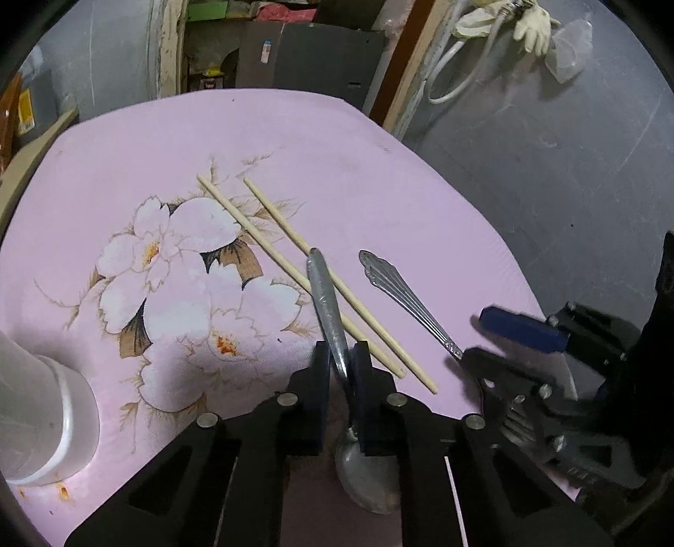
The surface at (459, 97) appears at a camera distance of 24.0 in.
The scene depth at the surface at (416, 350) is 5.3 in.
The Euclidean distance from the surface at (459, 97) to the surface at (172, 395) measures 37.8 in.
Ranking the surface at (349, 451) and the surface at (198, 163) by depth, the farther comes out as the surface at (198, 163).
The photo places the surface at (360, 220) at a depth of 7.0 in.
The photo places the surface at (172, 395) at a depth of 3.4 in.
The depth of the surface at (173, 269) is 4.7 in.
